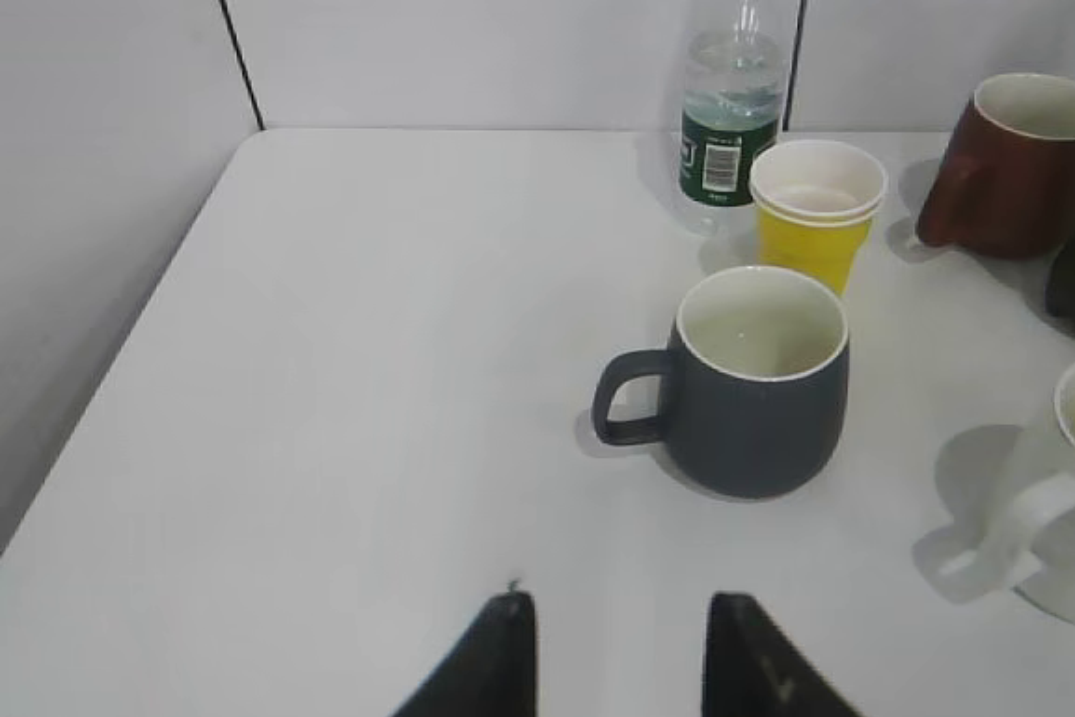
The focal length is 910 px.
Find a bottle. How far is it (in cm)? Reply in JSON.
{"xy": [734, 84], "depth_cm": 51.7}
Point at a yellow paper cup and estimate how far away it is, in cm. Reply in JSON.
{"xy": [816, 190], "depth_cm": 52.1}
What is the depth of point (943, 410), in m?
0.47
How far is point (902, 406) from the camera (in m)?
0.48
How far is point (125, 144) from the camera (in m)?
0.57
